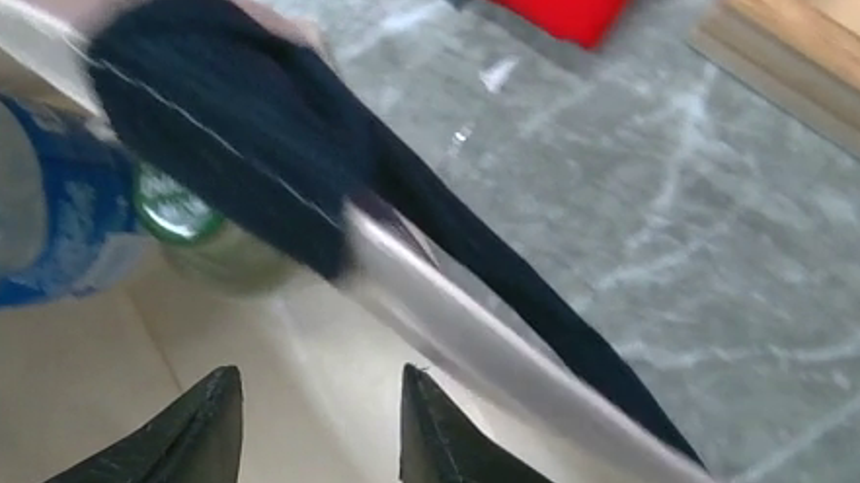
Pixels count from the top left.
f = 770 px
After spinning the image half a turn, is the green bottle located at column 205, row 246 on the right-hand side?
Yes.
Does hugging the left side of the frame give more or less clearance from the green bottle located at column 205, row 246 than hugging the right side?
Less.
